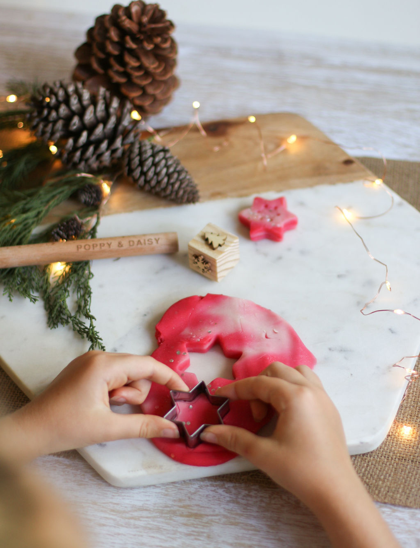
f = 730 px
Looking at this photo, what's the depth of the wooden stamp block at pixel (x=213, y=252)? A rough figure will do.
21 inches

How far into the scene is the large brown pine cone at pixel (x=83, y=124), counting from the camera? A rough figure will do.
23 inches

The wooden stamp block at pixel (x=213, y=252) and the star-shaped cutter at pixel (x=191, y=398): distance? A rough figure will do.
4 inches

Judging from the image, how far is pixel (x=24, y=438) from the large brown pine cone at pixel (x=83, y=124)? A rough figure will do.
11 inches

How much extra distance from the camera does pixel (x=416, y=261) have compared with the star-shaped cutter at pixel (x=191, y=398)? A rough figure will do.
3 inches

